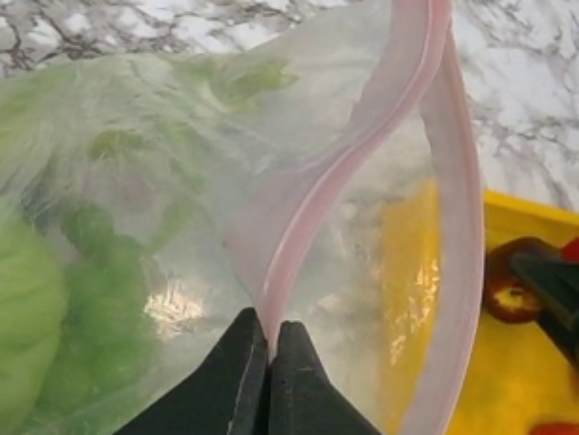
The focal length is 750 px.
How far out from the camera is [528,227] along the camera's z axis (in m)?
0.667

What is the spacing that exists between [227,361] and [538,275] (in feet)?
1.773

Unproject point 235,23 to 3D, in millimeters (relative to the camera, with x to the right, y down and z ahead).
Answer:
(-39, -140, 548)

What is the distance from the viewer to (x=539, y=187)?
0.776 metres

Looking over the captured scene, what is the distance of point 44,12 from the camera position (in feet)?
1.497

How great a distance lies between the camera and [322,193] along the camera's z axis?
0.148 m

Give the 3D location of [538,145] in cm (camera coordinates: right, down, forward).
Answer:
(26.2, -7.5, 78.4)

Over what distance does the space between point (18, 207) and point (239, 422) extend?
0.531 ft

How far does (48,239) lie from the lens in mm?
229

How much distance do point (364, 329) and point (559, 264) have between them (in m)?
0.177

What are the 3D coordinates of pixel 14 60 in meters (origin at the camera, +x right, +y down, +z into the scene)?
(-0.161, -0.092, 0.440)

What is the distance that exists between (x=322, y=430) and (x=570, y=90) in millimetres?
835

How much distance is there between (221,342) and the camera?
0.124 meters

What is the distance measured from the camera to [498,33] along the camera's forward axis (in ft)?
2.506

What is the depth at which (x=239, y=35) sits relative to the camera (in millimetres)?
549

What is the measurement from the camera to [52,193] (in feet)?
0.773
